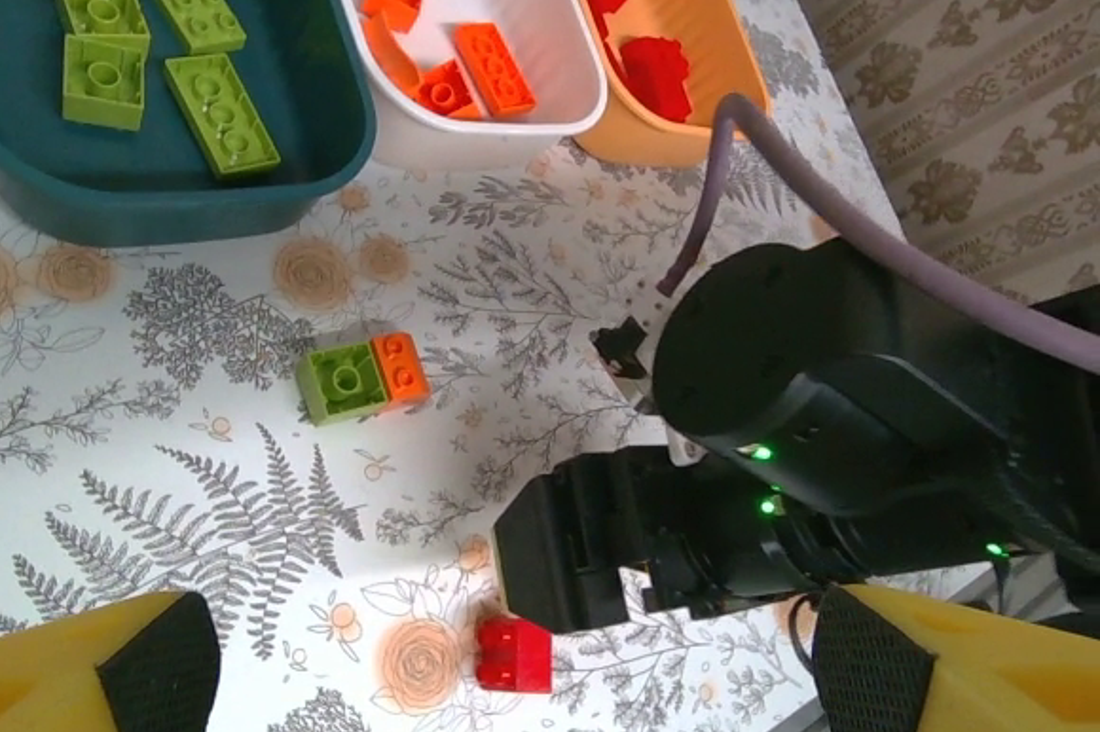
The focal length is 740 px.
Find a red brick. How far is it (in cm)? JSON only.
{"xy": [513, 655], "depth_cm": 32.9}
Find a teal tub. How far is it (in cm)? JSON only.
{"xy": [0, 164], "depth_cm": 25.5}
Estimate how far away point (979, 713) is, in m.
0.062
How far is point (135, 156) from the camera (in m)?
0.342
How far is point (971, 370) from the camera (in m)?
0.170
